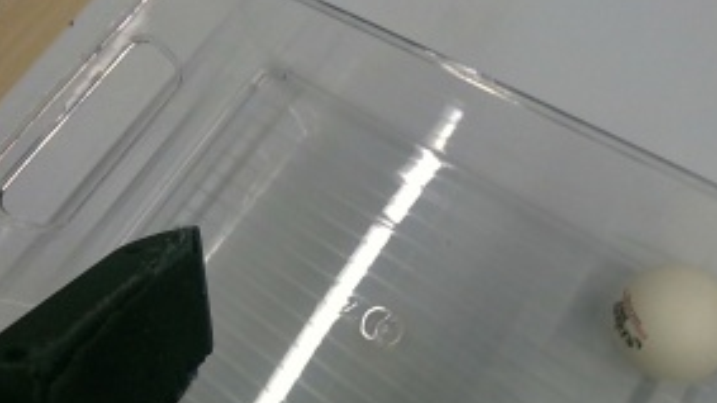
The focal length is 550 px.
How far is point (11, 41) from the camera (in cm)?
34.0
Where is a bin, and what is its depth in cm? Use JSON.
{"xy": [399, 160], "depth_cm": 25.5}
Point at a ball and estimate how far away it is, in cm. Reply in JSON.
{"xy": [682, 320], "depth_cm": 17.5}
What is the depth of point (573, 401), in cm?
21.1
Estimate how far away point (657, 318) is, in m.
0.178
